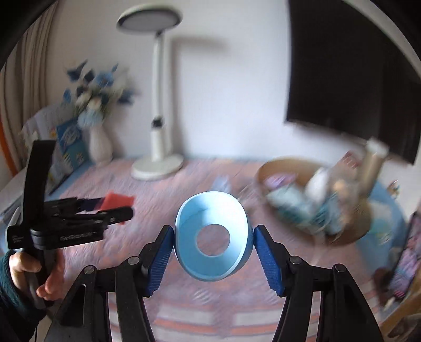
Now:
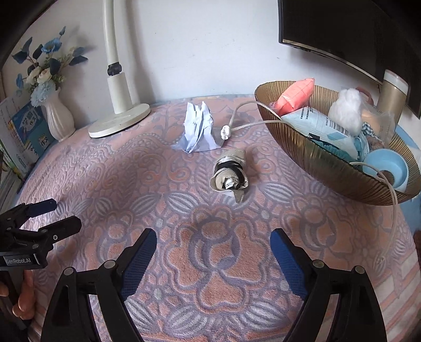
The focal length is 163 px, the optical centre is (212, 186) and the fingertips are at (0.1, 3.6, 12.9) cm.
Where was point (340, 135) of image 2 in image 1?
[303, 205]
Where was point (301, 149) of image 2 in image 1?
[274, 215]
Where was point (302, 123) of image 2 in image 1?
[280, 198]
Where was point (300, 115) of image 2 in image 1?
[281, 191]
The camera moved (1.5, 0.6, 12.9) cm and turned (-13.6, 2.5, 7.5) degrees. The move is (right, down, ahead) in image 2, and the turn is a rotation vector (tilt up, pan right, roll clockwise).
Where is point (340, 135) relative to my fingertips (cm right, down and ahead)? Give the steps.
In image 1: (303, 205)
Lens distortion: too large to triangulate
Depth ≈ 11.7 cm
Right of the camera ≈ 12.5 cm
Down from the camera ≈ -5.1 cm
Offset = (right, down, depth) − fingertips = (12.5, -5.1, 11.7) − (0.1, 3.6, 12.9) = (12.4, -8.7, -1.2) cm
Between the fingers? no
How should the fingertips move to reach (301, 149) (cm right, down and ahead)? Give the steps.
In image 1: (274, 215)
Lens distortion: too large to triangulate
Depth ≈ 11.5 cm
Right of the camera ≈ 7.2 cm
Down from the camera ≈ -3.0 cm
Offset = (right, down, depth) − fingertips = (7.2, -3.0, 11.5) − (0.1, 3.6, 12.9) = (7.1, -6.6, -1.4) cm
Between the fingers? no
